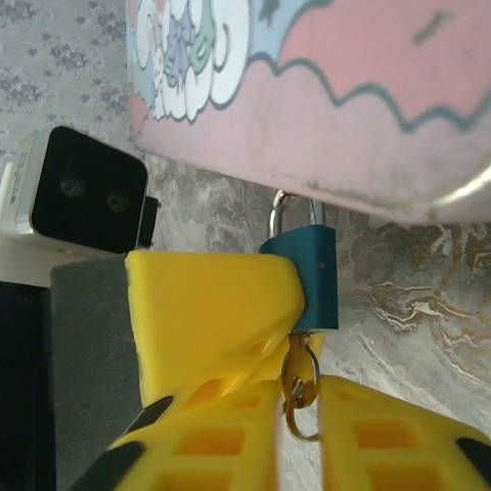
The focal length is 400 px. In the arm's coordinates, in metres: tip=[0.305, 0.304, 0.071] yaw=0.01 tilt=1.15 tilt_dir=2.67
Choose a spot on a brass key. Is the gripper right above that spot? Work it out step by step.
Brass key: at (298, 370)
Spot straight below the gripper: (299, 397)
Gap right in the image ~ -0.005 m
Gap up in the image ~ 0.004 m
Image right, in the arm's axes = (cos(yaw), sin(yaw)) = (cos(0.01), sin(0.01)) = (1.000, 0.010)
Image up, in the arm's axes = (-sin(yaw), cos(yaw)) = (-0.010, 1.000)
Move = gap right * image right + gap up * image up = -0.005 * (1.000, 0.010) + 0.004 * (-0.010, 1.000) = (-0.005, 0.004) m
Goal = tip + move = (0.305, 0.304) + (-0.005, 0.004) = (0.300, 0.308) m
Length of the move = sqrt((-0.005)**2 + 0.004**2) = 0.006 m
Lined up (within 0.02 m)? 0.006 < 0.02, so yes
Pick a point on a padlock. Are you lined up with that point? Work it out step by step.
Padlock: at (311, 277)
Spot straight below the gripper: (299, 397)
Gap right in the image ~ 0.001 m
Gap up in the image ~ 0.028 m
Image right, in the arm's axes = (cos(yaw), sin(yaw)) = (cos(0.01), sin(0.01)) = (1.000, 0.010)
Image up, in the arm's axes = (-sin(yaw), cos(yaw)) = (-0.010, 1.000)
Move = gap right * image right + gap up * image up = 0.001 * (1.000, 0.010) + 0.028 * (-0.010, 1.000) = (0.001, 0.028) m
Goal = tip + move = (0.305, 0.304) + (0.001, 0.028) = (0.306, 0.332) m
Length of the move = sqrt(0.001**2 + 0.028**2) = 0.028 m
Lined up (within 0.02 m)? 0.028 >= 0.02, so no
